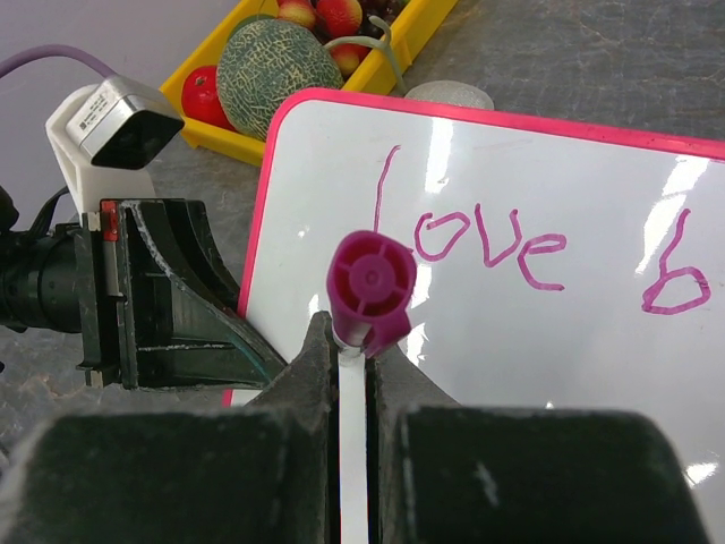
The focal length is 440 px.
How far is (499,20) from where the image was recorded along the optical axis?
48.0cm

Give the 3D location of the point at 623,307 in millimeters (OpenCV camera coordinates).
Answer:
(98, 13, 164)

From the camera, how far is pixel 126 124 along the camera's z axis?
213 mm

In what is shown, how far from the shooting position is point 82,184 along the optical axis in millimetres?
215

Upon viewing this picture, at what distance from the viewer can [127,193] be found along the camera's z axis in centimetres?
24.5

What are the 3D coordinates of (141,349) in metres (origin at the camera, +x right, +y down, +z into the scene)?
(-0.114, 0.040, 0.228)

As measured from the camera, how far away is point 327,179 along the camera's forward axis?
0.712ft

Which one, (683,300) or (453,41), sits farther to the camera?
(453,41)

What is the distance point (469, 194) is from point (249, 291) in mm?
129

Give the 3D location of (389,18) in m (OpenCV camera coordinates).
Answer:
(0.030, -0.264, 0.458)

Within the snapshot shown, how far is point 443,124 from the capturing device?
0.190 meters

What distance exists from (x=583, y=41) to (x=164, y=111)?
404 millimetres

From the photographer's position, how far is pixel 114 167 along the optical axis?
0.235m

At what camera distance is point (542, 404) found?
17.9cm

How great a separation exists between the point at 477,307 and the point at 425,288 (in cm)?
2.4

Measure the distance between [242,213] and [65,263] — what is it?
23.1cm

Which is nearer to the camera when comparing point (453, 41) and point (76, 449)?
point (76, 449)

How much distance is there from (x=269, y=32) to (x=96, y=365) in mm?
301

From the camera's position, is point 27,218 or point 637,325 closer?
point 637,325

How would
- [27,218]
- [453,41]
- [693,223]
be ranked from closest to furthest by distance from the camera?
[693,223], [453,41], [27,218]

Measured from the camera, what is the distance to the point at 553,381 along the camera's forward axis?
17.6 centimetres

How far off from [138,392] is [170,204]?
22.3cm

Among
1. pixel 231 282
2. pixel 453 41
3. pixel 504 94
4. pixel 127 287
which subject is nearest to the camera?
pixel 127 287
